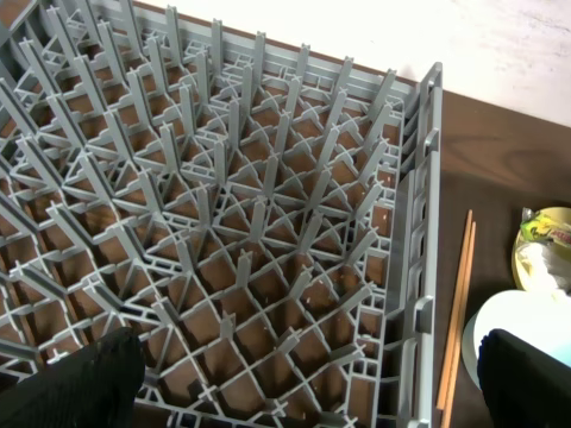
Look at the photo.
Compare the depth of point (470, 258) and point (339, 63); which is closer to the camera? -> Point (470, 258).
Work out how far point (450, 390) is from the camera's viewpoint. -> About 37.6 cm.
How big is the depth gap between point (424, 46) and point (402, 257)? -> About 13.3 cm.
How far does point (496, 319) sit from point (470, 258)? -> About 8.1 cm.
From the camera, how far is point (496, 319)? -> About 38.8 cm.
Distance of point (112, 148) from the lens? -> About 44.3 cm.
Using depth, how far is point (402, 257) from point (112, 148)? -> About 34.0 cm.
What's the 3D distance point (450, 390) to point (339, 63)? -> About 43.9 cm.
